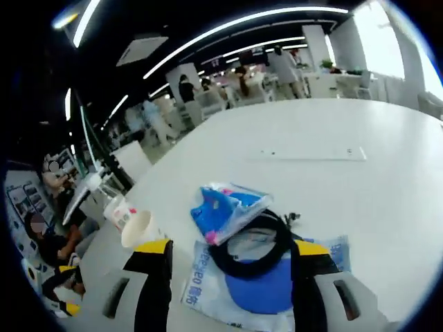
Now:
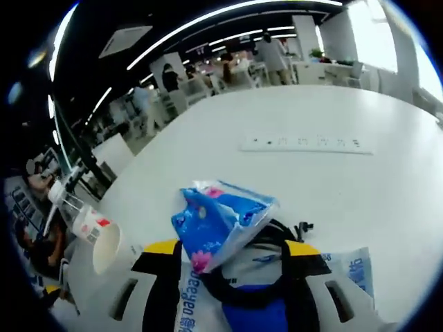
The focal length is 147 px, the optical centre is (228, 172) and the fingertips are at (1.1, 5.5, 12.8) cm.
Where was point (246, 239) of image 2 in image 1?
[246, 220]
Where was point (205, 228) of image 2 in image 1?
[218, 215]
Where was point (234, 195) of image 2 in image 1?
[241, 193]
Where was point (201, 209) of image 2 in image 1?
[215, 202]
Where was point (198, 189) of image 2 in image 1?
[213, 188]
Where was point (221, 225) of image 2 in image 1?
[229, 211]
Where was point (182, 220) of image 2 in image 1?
[199, 211]
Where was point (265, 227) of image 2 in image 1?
[262, 215]
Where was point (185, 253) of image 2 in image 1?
[200, 234]
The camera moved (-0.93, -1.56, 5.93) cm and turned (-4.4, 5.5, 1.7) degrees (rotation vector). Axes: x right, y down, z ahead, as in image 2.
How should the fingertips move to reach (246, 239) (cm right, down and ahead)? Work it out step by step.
In image 1: (246, 220)
Lens distortion: too large to triangulate
Depth ≈ 12.6 cm
Right of the camera ≈ 1.6 cm
Down from the camera ≈ 6.2 cm
From the fingertips = (right, down, depth) - fingertips = (1.6, 6.2, 12.6) - (1.1, 5.5, 12.8) = (0.5, 0.7, -0.2) cm
Between the fingers? yes
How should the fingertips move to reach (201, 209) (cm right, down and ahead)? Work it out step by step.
In image 1: (215, 202)
Lens distortion: small
Corrected for the turn = (215, 202) rotated by (4.4, -5.5, -1.7) degrees = (202, 191)
Shift in y = 191 - 209 = -18 px
Pixels from centre = 191 - 172 = 19 px
Depth = (focal length * move down - pixels from centre * move ahead) / shift = (147 * (-1.56) - 19 * 5.93) / (-18) = (-229.32 - 112.67) / (-18) = -341.99 / (-18) = 19.0 cm
Right of the camera ≈ -3.7 cm
Down from the camera ≈ 5.0 cm
From the fingertips = (right, down, depth) - fingertips = (-3.7, 5.0, 19.0) - (1.1, 5.5, 12.8) = (-4.8, -0.5, 6.2) cm
Between the fingers? no
